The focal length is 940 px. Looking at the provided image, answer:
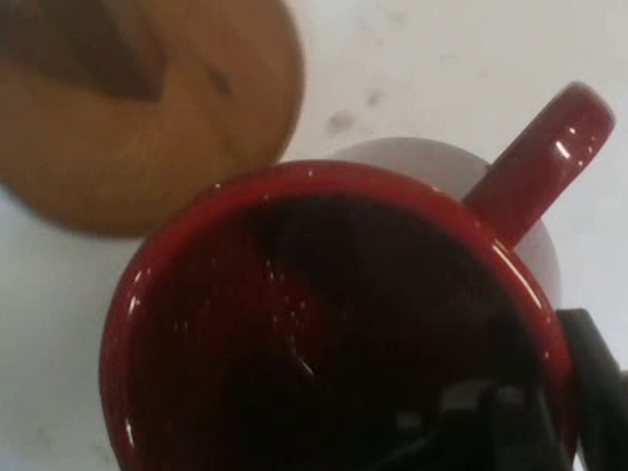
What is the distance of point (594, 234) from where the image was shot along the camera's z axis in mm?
414

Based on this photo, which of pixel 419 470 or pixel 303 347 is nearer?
pixel 419 470

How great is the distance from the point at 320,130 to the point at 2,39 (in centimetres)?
14.1

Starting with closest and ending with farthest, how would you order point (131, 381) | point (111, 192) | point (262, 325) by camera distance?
point (131, 381), point (262, 325), point (111, 192)

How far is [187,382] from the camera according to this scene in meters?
0.206

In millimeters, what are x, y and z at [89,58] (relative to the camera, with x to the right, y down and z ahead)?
(-83, -66, 356)

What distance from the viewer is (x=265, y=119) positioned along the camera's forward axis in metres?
0.416

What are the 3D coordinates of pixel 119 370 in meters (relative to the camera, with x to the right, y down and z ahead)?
(-0.037, 0.026, 0.183)

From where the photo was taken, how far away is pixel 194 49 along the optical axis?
0.416 m

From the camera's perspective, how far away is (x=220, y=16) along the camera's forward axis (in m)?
0.418

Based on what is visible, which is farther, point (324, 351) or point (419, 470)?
point (324, 351)

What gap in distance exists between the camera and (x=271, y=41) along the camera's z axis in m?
0.418

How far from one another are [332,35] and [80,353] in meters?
0.179

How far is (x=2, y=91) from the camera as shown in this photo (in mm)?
415

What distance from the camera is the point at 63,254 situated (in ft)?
1.367

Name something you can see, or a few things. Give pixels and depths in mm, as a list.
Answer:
- wooden mug stand (130,86): 391 mm
- red mug (310,351): 234 mm

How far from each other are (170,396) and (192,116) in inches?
9.13

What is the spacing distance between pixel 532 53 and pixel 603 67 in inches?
1.32
